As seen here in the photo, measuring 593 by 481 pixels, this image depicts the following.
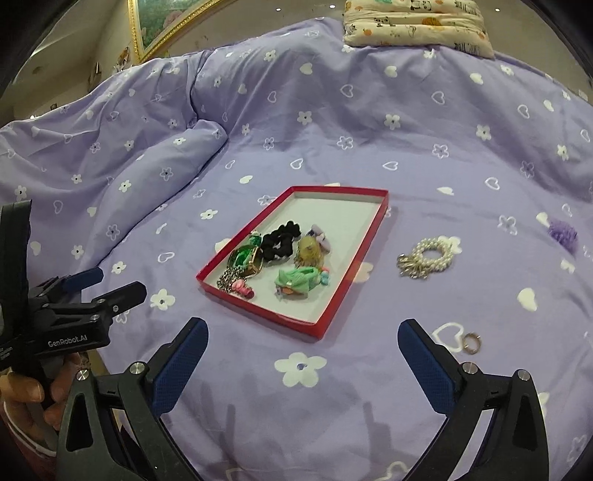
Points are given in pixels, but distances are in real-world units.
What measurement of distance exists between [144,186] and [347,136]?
60.0cm

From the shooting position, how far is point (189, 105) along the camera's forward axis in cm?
72.0

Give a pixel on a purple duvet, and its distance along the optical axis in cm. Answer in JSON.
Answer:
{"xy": [333, 110], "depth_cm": 51.8}

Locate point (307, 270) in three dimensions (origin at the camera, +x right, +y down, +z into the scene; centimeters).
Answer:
(0.7, 2.1, 28.9)

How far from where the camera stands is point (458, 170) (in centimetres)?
39.5

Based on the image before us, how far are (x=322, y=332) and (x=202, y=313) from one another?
0.168m

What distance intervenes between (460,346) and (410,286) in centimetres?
9.8

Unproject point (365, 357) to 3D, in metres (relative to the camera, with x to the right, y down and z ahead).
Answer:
(0.060, 0.097, 0.193)

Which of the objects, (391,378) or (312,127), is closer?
(391,378)

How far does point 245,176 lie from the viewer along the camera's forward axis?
59.8 cm

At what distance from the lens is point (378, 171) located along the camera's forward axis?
0.459 metres

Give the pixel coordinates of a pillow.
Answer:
[414,22]

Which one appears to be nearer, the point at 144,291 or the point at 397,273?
the point at 144,291

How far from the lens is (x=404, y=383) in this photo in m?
0.160

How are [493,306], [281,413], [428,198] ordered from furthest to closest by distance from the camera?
[428,198] → [493,306] → [281,413]

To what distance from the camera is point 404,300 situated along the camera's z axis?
0.782 ft

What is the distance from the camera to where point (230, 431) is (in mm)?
143

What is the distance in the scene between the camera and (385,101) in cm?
46.1

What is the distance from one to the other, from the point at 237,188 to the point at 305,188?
0.203 meters
